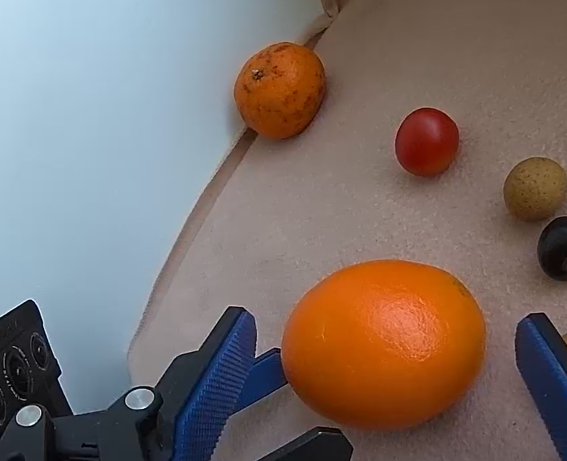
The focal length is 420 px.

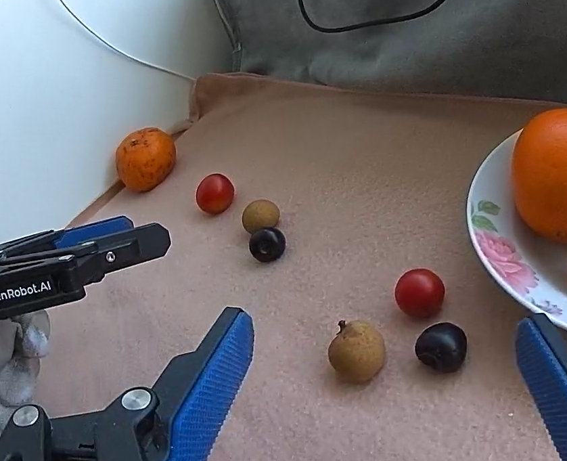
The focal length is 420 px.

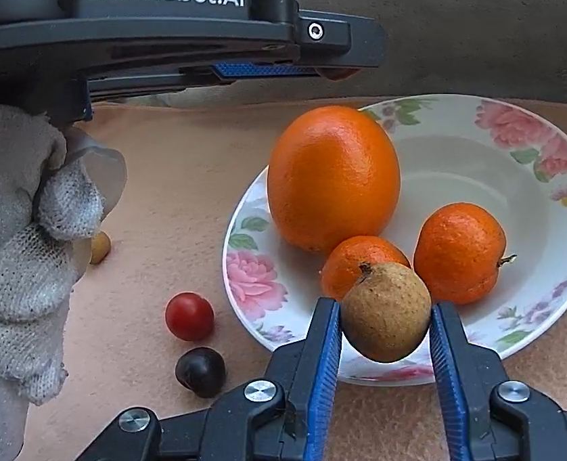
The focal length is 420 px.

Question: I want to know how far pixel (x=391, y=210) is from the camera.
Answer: It's 186 millimeters away.

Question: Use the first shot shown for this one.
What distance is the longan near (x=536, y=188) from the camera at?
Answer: Depth: 138 millimeters.

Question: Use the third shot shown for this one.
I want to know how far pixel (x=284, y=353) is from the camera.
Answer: Its depth is about 98 millimeters.

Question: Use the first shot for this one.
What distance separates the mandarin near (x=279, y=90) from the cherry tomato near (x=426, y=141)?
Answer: I get 127 millimeters.

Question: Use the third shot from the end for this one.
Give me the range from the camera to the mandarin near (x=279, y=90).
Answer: I'd say 273 millimeters.

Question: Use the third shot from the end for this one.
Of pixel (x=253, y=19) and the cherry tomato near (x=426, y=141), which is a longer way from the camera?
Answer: Pixel (x=253, y=19) is deeper.

